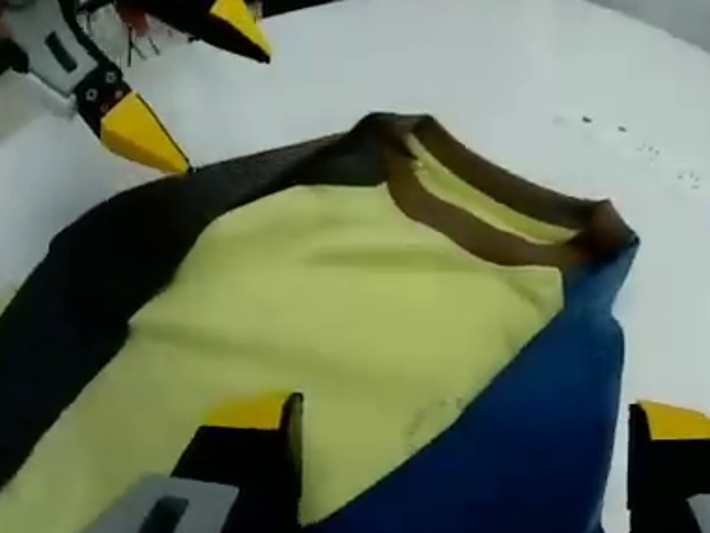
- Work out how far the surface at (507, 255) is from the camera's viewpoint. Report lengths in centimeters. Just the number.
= 18.3
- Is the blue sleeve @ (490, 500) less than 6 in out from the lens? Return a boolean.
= true
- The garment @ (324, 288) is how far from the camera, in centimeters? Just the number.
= 18.5
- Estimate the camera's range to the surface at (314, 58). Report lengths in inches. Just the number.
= 14.8
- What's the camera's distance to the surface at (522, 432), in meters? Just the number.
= 0.121
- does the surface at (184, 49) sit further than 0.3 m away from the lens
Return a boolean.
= true
